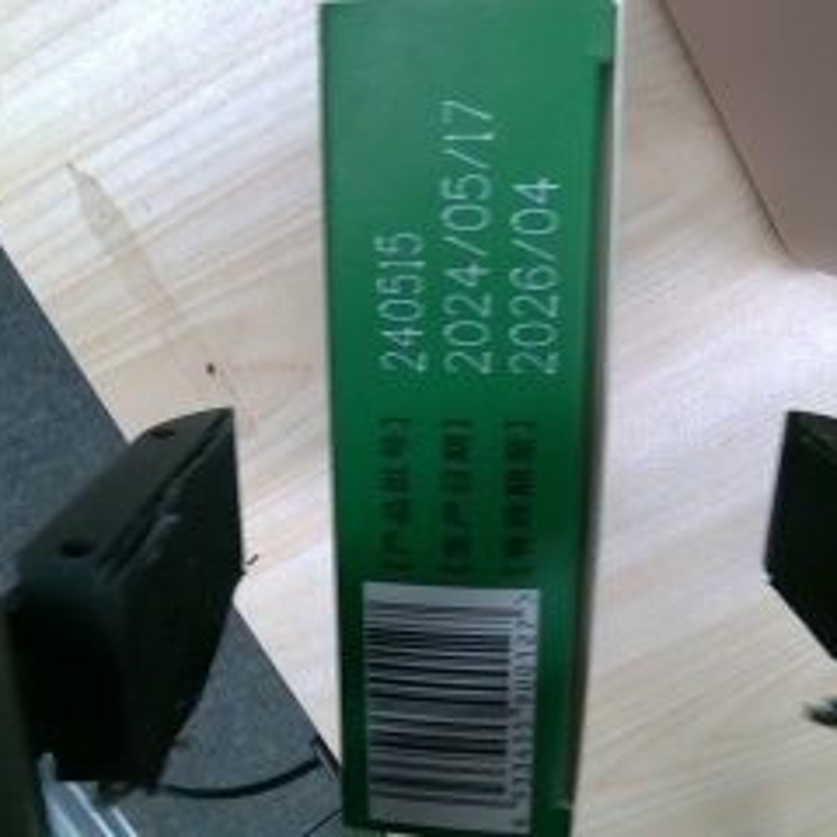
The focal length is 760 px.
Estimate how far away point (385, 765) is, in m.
0.09
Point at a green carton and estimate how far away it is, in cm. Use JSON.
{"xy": [469, 420], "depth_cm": 8.0}
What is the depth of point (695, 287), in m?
0.21
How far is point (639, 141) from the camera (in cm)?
20.6
